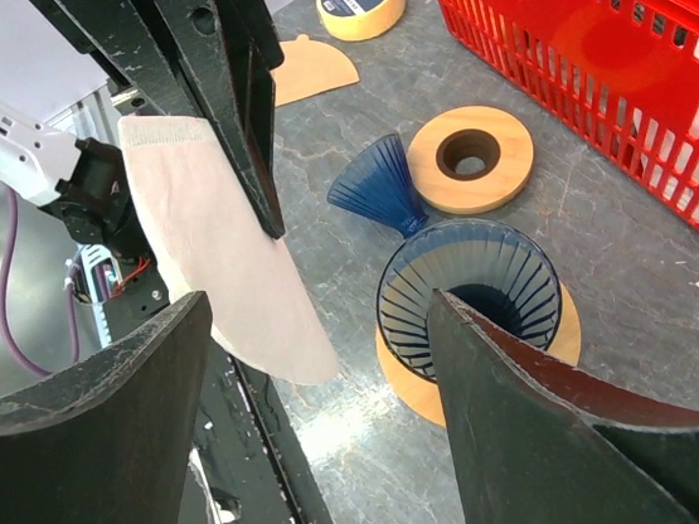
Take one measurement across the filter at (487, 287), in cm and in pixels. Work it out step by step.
Actual size ≈ 9.6 cm
Opposite edges: (377, 317), (554, 269)
Apparent size = sqrt((554 - 377)^2 + (317 - 269)^2) = 183 px
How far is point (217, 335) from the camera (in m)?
0.18
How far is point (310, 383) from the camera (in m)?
0.21
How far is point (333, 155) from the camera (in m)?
0.61
